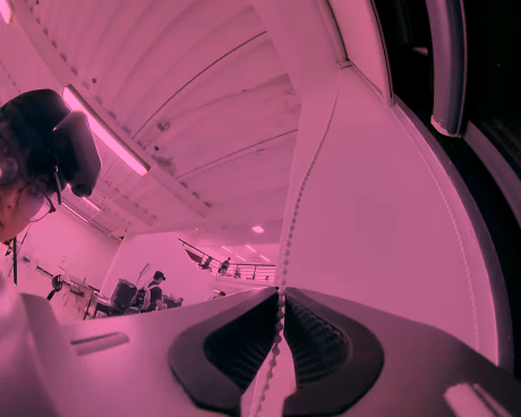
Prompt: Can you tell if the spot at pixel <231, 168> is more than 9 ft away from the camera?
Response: No

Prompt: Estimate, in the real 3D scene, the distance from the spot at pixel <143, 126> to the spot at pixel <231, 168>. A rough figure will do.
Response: About 3 ft

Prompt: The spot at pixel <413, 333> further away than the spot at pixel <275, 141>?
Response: No

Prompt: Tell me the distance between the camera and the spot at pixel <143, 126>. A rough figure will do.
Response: About 5 ft

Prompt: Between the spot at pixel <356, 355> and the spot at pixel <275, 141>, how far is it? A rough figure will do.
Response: About 5 ft

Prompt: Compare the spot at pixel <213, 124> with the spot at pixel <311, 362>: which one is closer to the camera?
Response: The spot at pixel <311, 362>

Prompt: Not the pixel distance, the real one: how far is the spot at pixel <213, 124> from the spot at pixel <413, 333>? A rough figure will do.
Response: About 5 ft

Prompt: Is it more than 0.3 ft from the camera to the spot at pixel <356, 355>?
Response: No

